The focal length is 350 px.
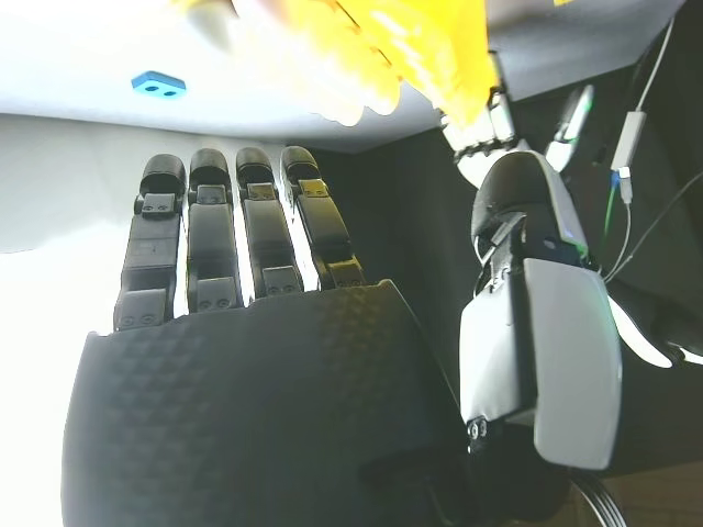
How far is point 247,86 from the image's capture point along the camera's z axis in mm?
457

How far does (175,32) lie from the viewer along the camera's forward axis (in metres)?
0.311
